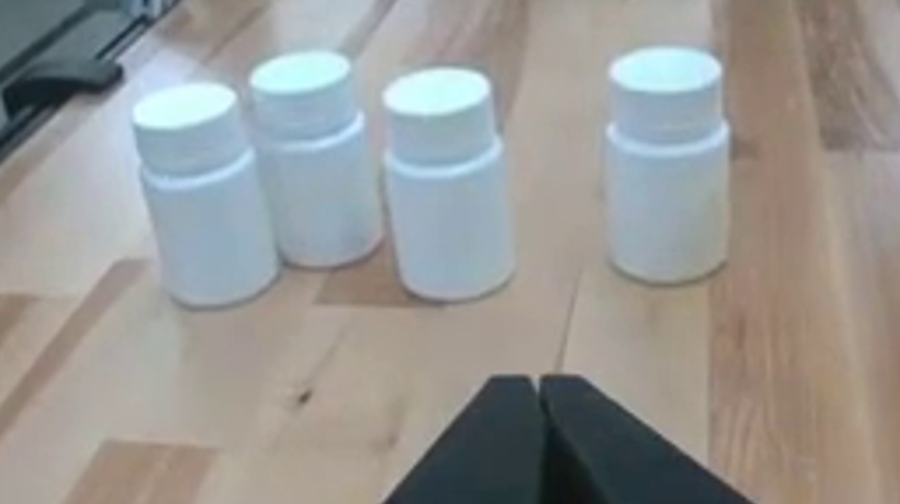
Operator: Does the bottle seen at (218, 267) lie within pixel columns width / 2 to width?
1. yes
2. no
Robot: 2
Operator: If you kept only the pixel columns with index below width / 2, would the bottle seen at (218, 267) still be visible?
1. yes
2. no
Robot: 1
